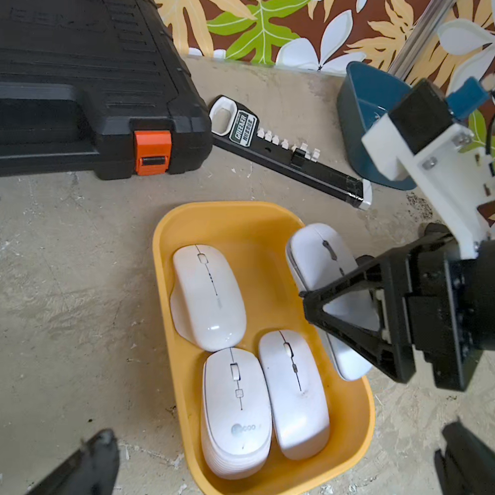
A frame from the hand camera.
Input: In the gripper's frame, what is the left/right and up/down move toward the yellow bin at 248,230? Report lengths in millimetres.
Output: Go 44 mm left and 57 mm down.
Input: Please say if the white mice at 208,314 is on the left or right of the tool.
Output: Easy: left.
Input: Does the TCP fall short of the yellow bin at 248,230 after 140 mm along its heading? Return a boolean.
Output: True
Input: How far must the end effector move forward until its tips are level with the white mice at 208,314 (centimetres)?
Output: About 19.2 cm, forward only.
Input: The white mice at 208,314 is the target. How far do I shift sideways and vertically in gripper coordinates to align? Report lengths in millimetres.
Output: Move 72 mm left and 96 mm down.
